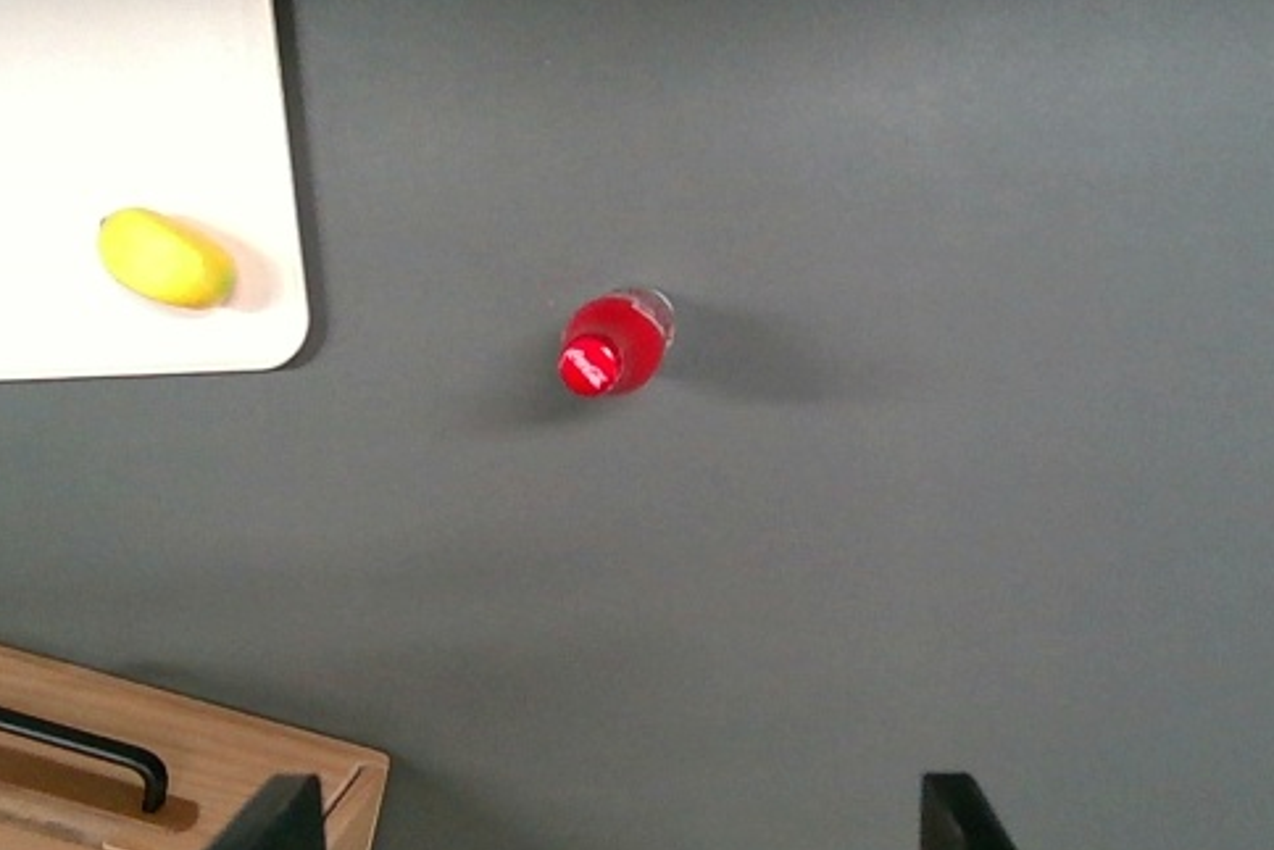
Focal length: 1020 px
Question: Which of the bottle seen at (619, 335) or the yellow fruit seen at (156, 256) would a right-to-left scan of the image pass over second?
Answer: the yellow fruit

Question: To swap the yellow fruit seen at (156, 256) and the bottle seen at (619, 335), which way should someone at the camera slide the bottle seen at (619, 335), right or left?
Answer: left

